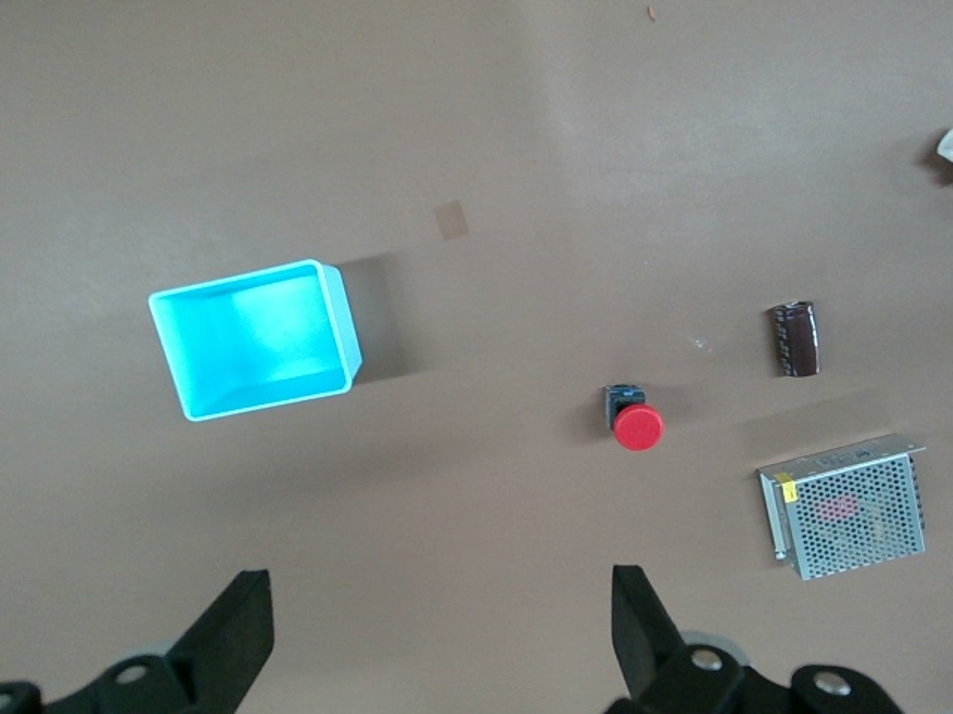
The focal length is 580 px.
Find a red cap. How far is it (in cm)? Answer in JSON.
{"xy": [641, 424], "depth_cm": 45.7}
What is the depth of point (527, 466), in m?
0.545
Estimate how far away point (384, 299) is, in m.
0.518
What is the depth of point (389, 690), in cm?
60.3
